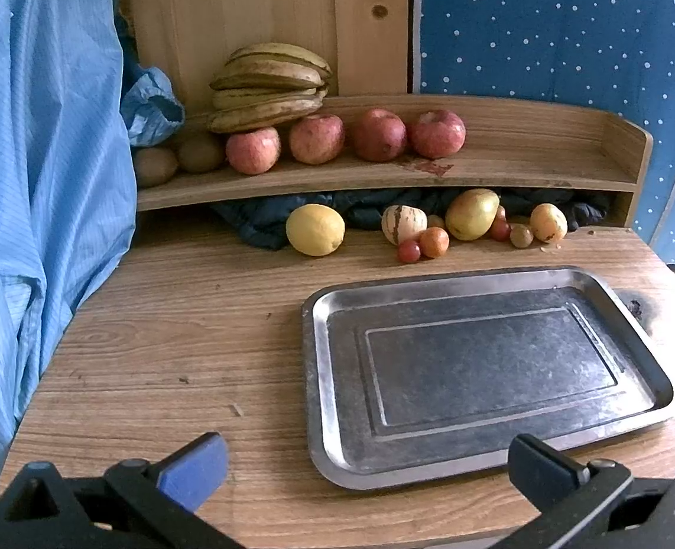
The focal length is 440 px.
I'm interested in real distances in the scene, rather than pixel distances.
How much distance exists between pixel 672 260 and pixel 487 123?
1.338 feet

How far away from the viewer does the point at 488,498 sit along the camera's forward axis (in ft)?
0.777

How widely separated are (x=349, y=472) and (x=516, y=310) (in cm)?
22.4

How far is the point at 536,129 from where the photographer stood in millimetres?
530

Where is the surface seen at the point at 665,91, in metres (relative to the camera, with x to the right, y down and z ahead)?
(0.448, -0.277, 0.447)

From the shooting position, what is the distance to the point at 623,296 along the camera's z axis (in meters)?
0.386

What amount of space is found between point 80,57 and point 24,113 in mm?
106

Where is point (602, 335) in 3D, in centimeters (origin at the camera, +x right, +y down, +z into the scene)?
(24.1, 5.0, 34.4)

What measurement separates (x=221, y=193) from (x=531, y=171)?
1.184 feet

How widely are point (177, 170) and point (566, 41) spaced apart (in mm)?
532

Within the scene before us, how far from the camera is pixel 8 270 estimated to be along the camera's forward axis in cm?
31.0

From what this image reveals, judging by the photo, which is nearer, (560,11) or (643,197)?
(560,11)

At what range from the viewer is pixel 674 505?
5.6 cm

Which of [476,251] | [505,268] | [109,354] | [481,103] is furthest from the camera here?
[481,103]

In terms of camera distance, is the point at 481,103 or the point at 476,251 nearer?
the point at 476,251

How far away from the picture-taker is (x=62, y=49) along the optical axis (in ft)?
1.137

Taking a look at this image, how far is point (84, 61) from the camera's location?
0.393 metres

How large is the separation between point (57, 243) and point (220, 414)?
0.253 m

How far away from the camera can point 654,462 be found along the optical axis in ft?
0.765

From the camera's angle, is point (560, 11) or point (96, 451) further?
point (560, 11)

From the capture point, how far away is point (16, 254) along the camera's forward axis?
1.046 feet

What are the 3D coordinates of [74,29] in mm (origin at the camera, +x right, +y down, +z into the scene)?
(-290, -277, 362)

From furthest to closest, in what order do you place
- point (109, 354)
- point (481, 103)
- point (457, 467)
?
point (481, 103)
point (109, 354)
point (457, 467)
